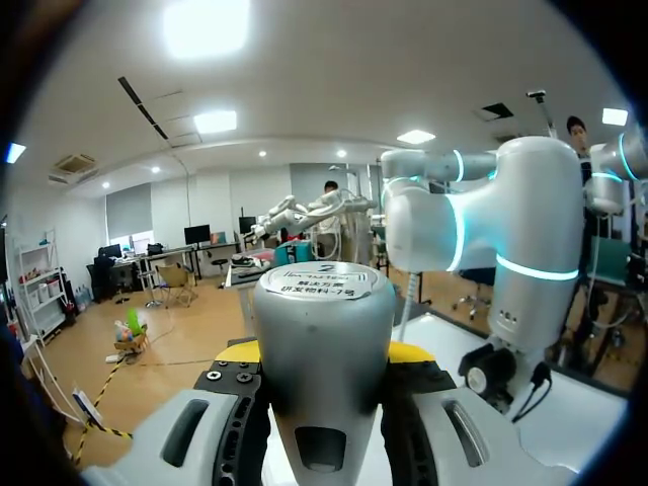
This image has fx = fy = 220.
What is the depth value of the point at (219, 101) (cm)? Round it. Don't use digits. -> One hundred eighty-four centimetres
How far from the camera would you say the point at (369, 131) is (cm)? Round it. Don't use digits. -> Three hundred forty-nine centimetres
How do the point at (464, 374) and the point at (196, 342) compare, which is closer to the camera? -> The point at (464, 374)
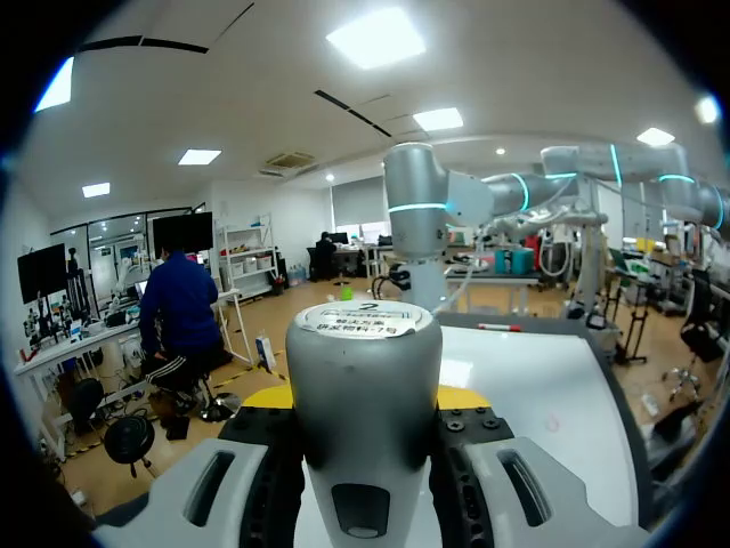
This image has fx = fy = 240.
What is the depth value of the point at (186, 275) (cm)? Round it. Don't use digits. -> One hundred thirteen centimetres
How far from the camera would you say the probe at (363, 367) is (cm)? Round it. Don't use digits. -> Seven centimetres
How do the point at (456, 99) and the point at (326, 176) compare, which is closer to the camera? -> The point at (456, 99)
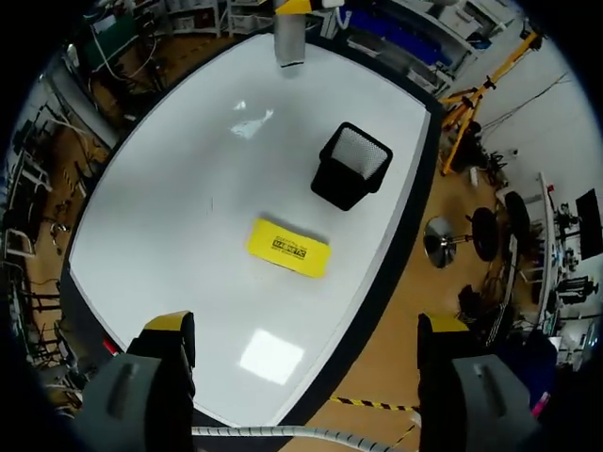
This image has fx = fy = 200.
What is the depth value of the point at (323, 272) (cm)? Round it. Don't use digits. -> Twenty-six centimetres
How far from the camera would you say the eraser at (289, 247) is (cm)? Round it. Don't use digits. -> Twenty-six centimetres
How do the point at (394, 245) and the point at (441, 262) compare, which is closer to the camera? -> The point at (394, 245)
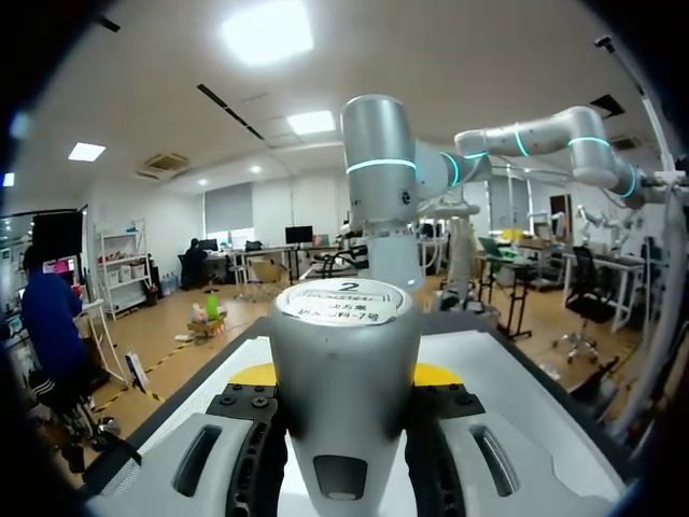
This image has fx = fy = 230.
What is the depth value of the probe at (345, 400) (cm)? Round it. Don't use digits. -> Seven centimetres
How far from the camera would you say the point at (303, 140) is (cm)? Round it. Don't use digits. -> Three hundred thirty-five centimetres
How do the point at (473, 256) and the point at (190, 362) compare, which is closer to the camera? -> The point at (190, 362)
